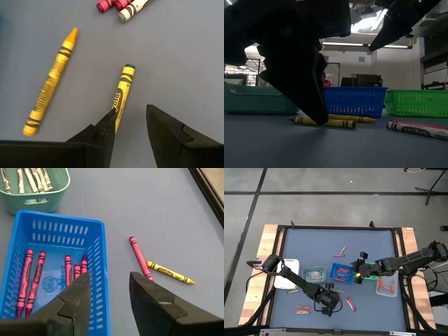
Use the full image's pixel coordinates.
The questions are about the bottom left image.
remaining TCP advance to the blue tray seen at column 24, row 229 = 142 millimeters
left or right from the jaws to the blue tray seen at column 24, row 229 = left
